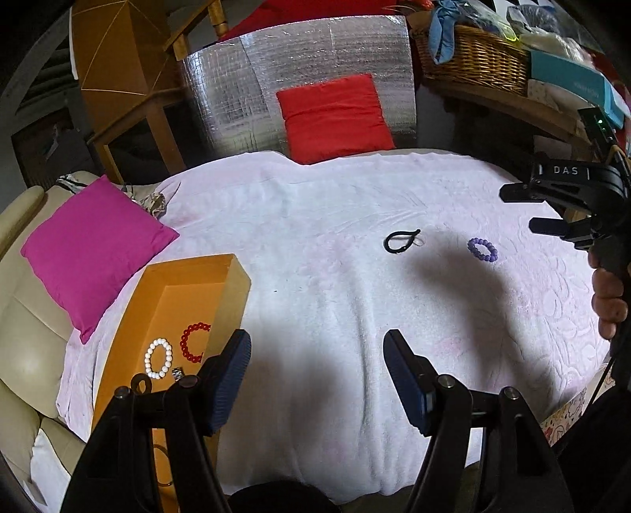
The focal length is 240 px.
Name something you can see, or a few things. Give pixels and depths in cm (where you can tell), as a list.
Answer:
- magenta cushion (92, 245)
- white bead bracelet (159, 358)
- wooden stand (130, 118)
- red bead bracelet (193, 341)
- purple bead bracelet (483, 249)
- orange box (236, 272): 32.7 cm

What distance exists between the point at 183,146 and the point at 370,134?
0.799 m

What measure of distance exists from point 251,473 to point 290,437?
0.068m

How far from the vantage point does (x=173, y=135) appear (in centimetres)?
78.0

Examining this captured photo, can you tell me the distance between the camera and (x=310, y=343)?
28.9 centimetres

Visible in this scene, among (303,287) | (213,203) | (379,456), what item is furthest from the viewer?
(213,203)

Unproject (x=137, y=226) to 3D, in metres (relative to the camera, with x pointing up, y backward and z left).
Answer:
(0.120, -0.511, 0.474)

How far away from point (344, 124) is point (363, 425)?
0.923m

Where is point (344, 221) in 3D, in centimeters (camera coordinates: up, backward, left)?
(9.2, -44.4, -5.4)

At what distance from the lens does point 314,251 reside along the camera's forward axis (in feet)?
1.323

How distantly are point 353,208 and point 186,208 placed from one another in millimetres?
502

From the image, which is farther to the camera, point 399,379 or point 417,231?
point 417,231

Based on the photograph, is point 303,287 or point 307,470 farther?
point 303,287

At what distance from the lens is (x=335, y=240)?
410 mm

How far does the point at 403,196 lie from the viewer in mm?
475

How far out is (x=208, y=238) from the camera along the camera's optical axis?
514 mm

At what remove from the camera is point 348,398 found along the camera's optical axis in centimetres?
23.5

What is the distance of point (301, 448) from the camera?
20.6 centimetres
